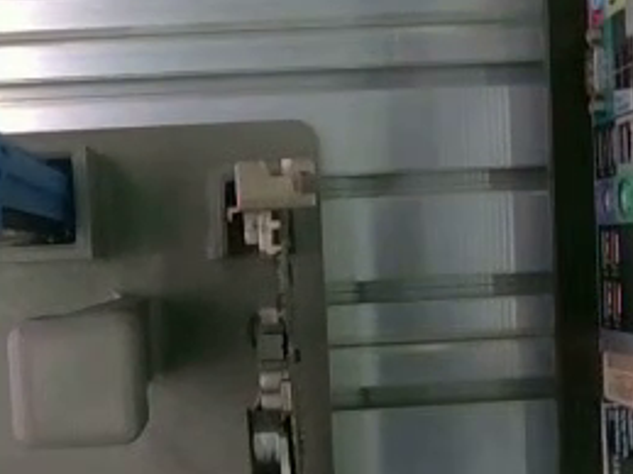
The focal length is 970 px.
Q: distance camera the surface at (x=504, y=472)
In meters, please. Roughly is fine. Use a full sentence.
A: The camera is separated from the surface at (x=504, y=472) by 0.36m.
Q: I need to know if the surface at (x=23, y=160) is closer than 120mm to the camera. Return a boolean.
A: false
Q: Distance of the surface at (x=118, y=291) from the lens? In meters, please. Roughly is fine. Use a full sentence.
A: The surface at (x=118, y=291) has a depth from the camera of 0.35m.
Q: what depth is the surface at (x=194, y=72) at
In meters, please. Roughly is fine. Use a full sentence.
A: Relative to the camera, the surface at (x=194, y=72) sits at a depth of 0.36m.
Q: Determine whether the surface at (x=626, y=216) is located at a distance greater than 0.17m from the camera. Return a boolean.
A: true
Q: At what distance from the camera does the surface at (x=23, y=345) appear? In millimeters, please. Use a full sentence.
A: The estimated depth of the surface at (x=23, y=345) from the camera is 209mm.
